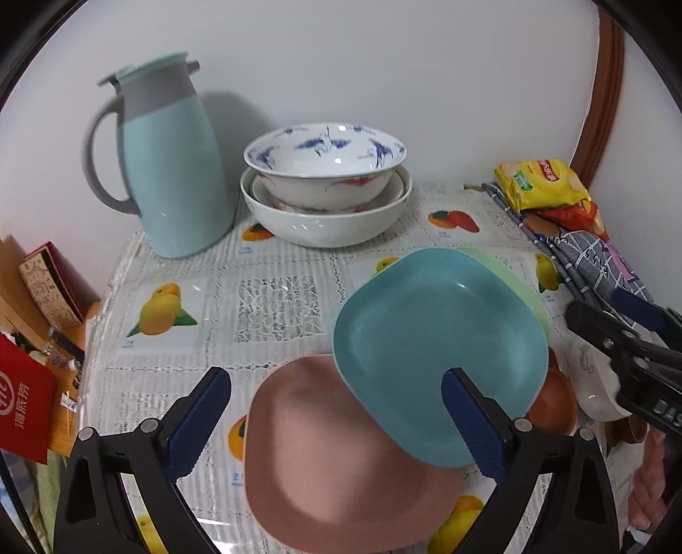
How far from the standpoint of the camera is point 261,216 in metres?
0.24

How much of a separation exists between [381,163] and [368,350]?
0.23 meters

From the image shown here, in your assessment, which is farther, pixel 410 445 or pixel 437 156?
pixel 437 156

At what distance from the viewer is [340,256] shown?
0.28m

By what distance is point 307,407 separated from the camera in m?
0.18

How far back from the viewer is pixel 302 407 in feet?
0.58

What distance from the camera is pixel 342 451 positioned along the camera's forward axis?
0.16 m

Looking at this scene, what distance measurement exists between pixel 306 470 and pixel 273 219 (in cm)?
21.1

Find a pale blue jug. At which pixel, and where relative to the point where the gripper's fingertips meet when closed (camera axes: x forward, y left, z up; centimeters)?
(171, 171), offset (7.1, 16.5, 16.0)

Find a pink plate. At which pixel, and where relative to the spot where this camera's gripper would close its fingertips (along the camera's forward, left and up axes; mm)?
(341,460), offset (28, -4, -80)

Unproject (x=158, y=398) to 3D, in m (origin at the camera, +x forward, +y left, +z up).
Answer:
(0.175, 0.153, -0.087)

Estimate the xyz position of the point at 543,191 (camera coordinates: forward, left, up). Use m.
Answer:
(0.311, -0.347, 0.177)

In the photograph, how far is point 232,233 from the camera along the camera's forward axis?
30.6cm

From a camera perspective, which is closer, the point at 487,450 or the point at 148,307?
the point at 487,450

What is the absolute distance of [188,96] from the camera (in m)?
0.17

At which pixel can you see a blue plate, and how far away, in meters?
[439, 341], 0.179 meters

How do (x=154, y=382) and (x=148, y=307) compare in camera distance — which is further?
(x=148, y=307)

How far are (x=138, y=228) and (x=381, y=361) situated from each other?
15.71 inches

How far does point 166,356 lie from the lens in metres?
0.20

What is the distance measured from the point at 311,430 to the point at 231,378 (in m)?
0.08
